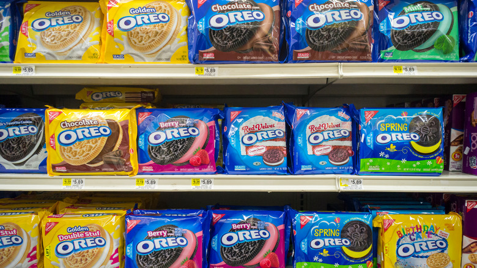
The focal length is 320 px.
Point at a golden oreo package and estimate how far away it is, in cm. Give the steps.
Pixel: (92, 142)
Opposite edges: (46, 138), (134, 143)
Span in the image = sqrt((134 - 46)**2 + (143 - 138)**2) = 88 px
Real span ~ 22.4 cm
Depth = focal length * real span / span in the image = 320 * 22.4 / 88 = 81.5 cm
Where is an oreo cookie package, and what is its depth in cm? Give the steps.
Pixel: (401, 141)
Opposite edges: (359, 142), (443, 141)
Span in the image = sqrt((443 - 359)**2 + (142 - 141)**2) = 84 px
Real span ~ 21.1 cm
Depth = focal length * real span / span in the image = 320 * 21.1 / 84 = 80.4 cm
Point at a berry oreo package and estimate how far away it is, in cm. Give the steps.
Pixel: (178, 140)
Opposite edges: (137, 142), (218, 139)
Span in the image = sqrt((218 - 137)**2 + (142 - 139)**2) = 81 px
Real span ~ 21.0 cm
Depth = focal length * real span / span in the image = 320 * 21.0 / 81 = 83.0 cm
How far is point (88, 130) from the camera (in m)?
0.800
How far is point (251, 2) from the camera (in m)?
0.789
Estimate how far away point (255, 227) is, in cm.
82.6
